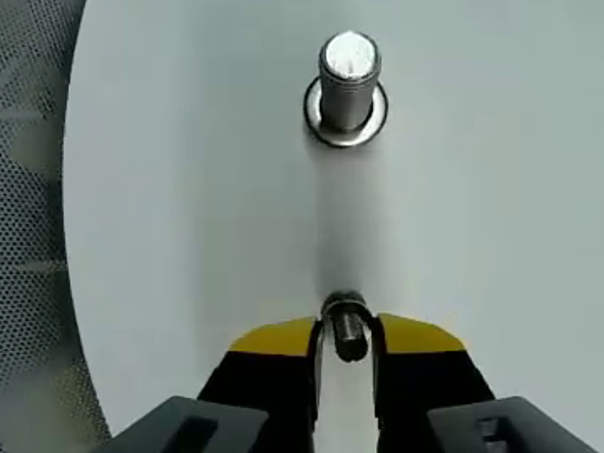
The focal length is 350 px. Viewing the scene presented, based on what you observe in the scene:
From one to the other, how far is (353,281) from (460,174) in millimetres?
71

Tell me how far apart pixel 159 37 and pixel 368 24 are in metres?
0.118

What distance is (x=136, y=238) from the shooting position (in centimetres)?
16.8

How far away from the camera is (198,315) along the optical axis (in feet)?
0.542

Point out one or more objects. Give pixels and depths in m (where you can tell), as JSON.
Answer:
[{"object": "short metal threaded stud", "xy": [348, 77], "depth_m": 0.096}, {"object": "white table", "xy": [563, 97], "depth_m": 0.149}, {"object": "small metal washer", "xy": [348, 326]}]

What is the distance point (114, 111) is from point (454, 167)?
18.1 centimetres

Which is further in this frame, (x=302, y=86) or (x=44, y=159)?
(x=44, y=159)

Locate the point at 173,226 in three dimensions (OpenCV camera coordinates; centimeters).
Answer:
(-6.3, 0.2, 16.6)

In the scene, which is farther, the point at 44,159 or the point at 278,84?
the point at 44,159

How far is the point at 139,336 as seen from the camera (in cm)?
16.8

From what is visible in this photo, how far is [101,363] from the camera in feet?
0.558

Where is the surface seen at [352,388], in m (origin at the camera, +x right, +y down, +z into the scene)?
(0.022, 0.080, 0.159)

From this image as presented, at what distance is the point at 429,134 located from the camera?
15.6cm

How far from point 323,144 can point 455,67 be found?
8.0 centimetres

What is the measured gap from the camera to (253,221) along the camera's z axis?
0.534 feet

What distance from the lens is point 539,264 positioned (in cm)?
15.1

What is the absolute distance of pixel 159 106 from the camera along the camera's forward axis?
167 mm
